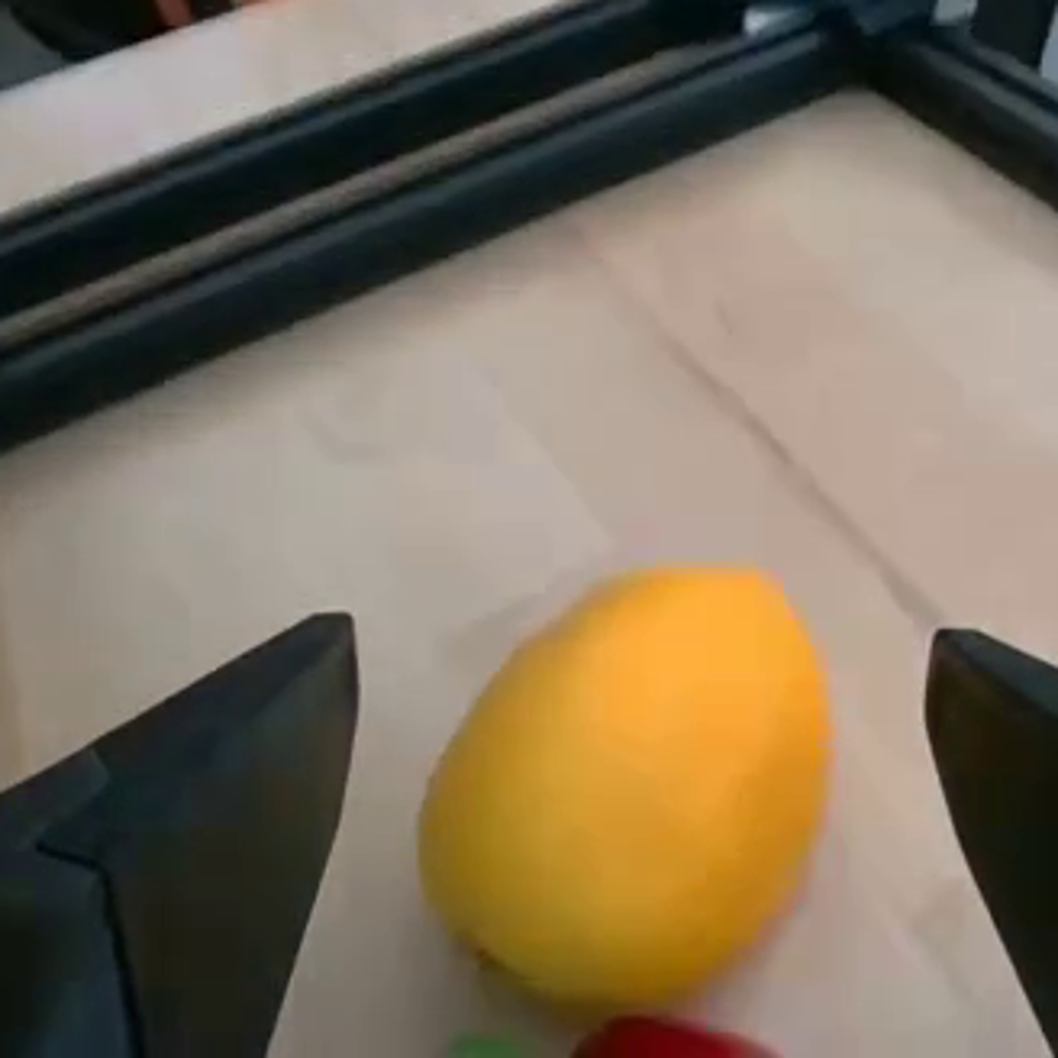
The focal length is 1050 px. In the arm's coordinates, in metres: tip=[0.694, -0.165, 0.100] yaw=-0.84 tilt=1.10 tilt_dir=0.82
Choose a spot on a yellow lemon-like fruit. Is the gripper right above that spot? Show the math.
Yellow lemon-like fruit: at (633, 785)
Spot straight below the gripper: (687, 842)
Error right in the image ≈ -0.006 m
Error up in the image ≈ 0.007 m
Image right, in the arm's axes = (cos(yaw), sin(yaw)) = (cos(-0.84), sin(-0.84)) = (0.667, -0.745)
Image up, in the arm's axes = (-sin(yaw), cos(yaw)) = (0.745, 0.667)
Move = error right × image right + error up × image up = -0.006 × (0.667, -0.745) + 0.007 × (0.745, 0.667) = (0.001, 0.009) m
New position = tip + move = (0.694, -0.165) + (0.001, 0.009) = (0.695, -0.156) m
Length of the move = √(0.001² + 0.009²) = 0.009 m
Lined up (within 0.02 m)? 0.009 < 0.02, so yes
